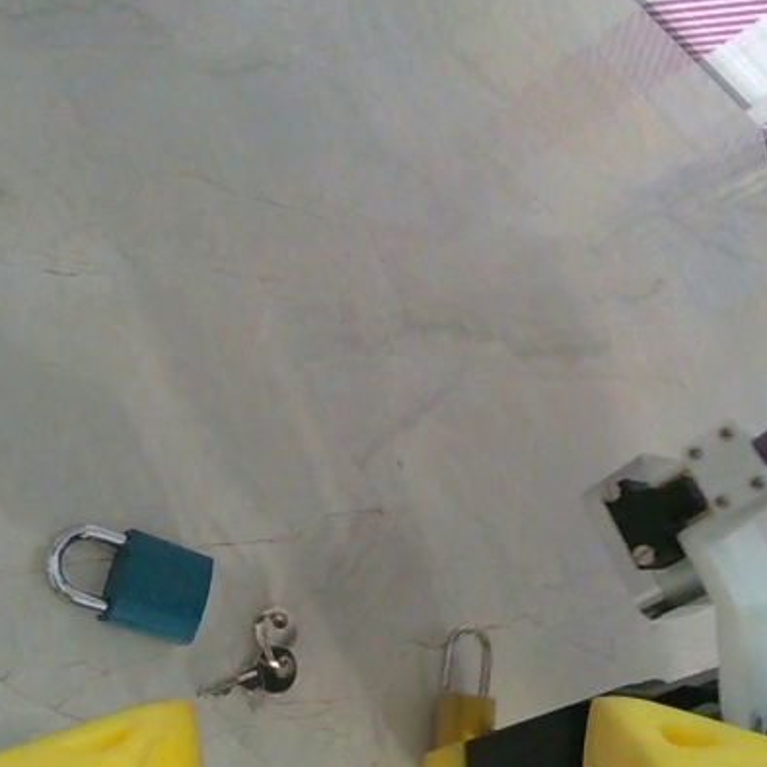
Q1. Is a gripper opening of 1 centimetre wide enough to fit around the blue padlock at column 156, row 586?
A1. no

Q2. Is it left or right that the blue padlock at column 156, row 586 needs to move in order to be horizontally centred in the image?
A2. right

